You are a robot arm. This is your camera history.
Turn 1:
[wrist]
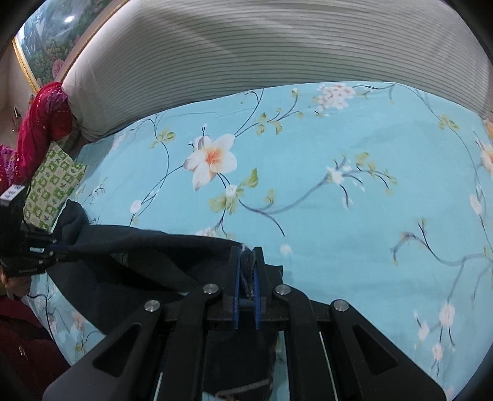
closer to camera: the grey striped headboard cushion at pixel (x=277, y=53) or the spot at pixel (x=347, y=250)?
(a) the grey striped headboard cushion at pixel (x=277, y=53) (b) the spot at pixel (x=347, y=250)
b
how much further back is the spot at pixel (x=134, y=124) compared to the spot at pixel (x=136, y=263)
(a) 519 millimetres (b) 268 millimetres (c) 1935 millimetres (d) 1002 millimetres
b
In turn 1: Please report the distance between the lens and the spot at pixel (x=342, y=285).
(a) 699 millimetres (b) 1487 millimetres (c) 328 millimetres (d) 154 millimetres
d
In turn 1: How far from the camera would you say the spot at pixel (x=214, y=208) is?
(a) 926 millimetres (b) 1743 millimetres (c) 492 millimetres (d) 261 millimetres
d
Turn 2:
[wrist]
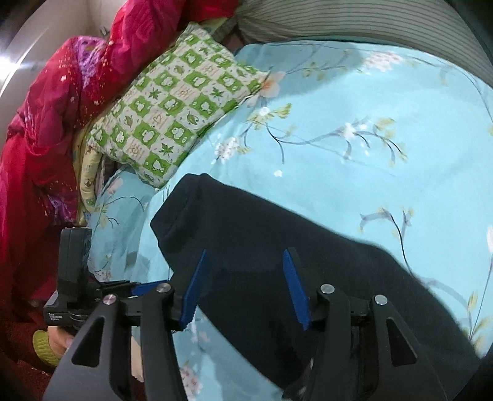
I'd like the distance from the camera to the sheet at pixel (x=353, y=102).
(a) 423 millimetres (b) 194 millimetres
b
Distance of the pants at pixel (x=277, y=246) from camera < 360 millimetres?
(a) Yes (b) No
a
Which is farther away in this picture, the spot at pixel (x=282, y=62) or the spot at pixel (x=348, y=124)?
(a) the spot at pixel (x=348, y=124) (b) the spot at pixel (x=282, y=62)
b
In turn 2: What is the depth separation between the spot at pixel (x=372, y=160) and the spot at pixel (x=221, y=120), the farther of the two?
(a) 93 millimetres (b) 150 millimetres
b
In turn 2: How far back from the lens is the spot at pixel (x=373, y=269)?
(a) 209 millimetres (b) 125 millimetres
b
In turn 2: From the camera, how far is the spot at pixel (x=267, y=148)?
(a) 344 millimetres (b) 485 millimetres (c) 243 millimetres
c
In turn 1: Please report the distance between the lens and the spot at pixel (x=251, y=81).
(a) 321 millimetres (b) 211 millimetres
a
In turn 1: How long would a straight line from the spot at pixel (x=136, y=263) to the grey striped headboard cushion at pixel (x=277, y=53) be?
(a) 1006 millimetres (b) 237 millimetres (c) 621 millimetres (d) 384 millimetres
d
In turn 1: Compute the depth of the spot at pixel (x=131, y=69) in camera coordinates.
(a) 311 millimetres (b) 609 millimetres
a
